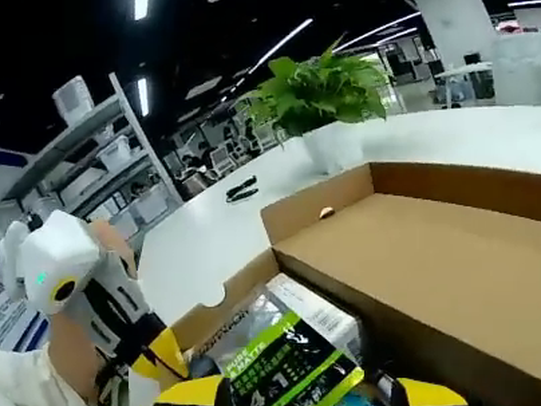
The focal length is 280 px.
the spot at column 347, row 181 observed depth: 0.324 meters
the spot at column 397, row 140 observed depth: 0.762 meters
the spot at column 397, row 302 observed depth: 0.133 meters
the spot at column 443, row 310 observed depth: 0.112 meters
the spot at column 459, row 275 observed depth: 0.133 meters
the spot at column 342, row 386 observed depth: 0.123 meters
